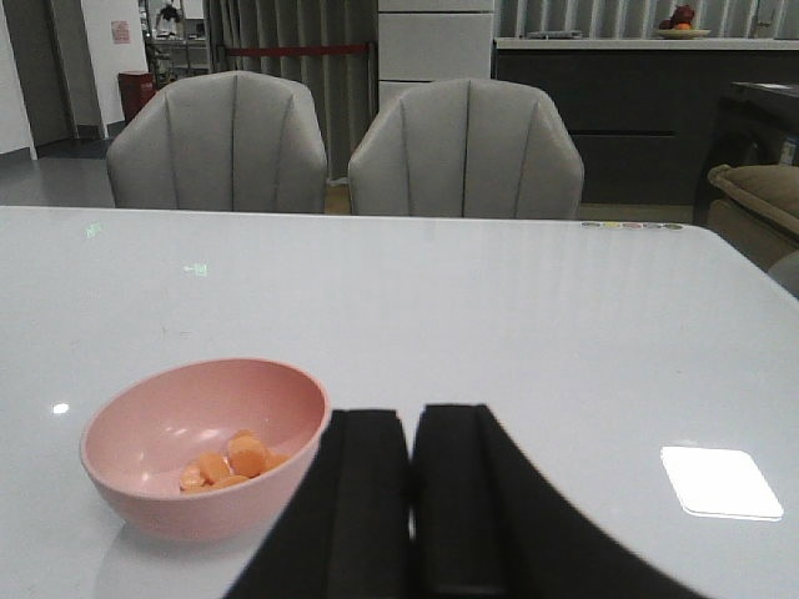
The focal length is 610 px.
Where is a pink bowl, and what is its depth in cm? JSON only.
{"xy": [179, 414], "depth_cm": 39.7}
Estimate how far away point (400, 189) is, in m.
1.305
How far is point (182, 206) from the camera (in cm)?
142.3
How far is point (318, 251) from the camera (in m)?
0.784
